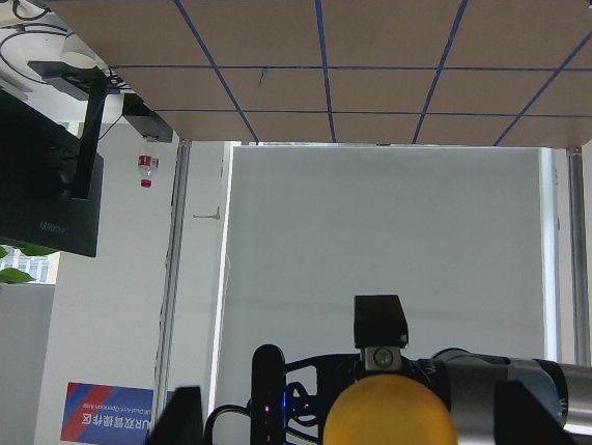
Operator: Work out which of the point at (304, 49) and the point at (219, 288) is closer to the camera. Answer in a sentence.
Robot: In the depth comparison of the point at (304, 49) and the point at (219, 288), the closer one is the point at (304, 49).
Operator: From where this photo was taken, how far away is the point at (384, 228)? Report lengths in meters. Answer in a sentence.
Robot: The z-distance from the camera to the point at (384, 228) is 2.50 metres.
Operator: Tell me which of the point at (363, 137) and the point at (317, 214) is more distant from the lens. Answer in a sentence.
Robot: Looking at the point at (363, 137) and the point at (317, 214), the one further back is the point at (317, 214).
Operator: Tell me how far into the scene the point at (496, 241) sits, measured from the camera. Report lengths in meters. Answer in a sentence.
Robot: In camera coordinates, the point at (496, 241) has a depth of 2.42 metres.
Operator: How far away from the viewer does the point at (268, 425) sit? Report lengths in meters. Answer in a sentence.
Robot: Seen from the camera, the point at (268, 425) lies at a depth of 0.36 metres.
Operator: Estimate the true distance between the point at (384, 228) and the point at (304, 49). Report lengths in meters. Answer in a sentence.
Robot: Between the point at (384, 228) and the point at (304, 49), the distance is 1.66 metres.
